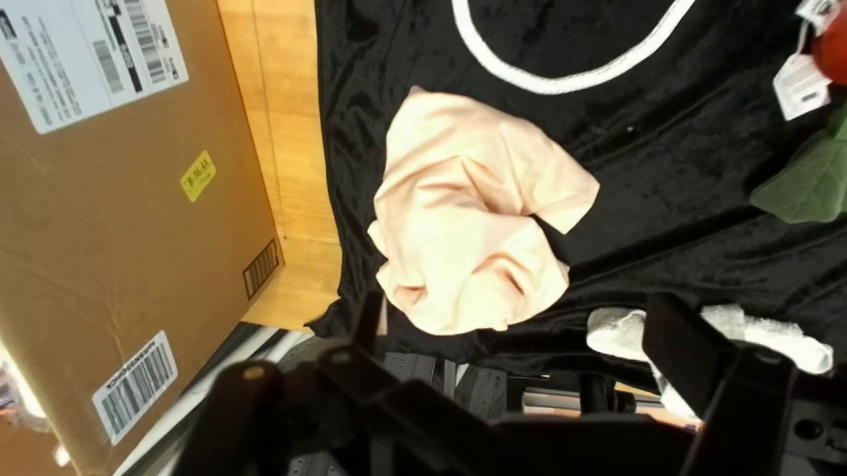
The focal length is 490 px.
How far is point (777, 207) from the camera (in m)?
0.427
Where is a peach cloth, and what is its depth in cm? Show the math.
Pixel: (472, 275)
Edge pixels: (437, 334), (507, 115)
Span in the image = sqrt((507 - 437)**2 + (334 - 115)**2) = 230 px
Real span ~ 23.0 cm
Distance from the camera = focal length * real span / span in the image = 490 * 23.0 / 230 = 49.0 cm
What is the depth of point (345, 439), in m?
0.116
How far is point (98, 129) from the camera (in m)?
0.336
